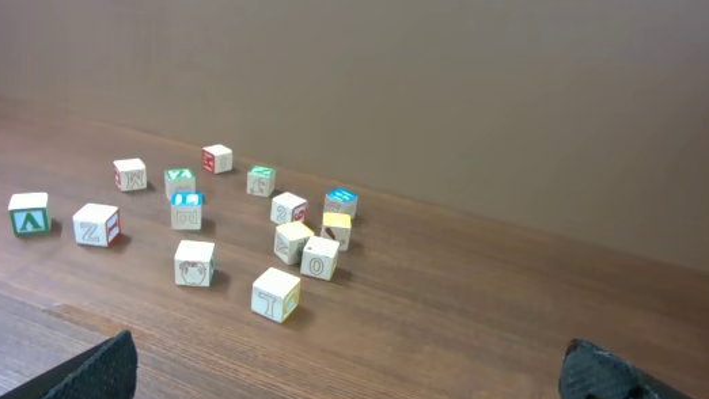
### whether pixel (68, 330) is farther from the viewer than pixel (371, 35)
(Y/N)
N.

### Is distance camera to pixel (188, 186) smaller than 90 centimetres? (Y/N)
Y.

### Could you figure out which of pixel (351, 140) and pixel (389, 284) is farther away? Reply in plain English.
It's pixel (351, 140).

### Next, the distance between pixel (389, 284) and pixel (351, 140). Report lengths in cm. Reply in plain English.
Around 25.9 centimetres.

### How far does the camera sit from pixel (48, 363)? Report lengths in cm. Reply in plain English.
I'd say 29.5 centimetres.

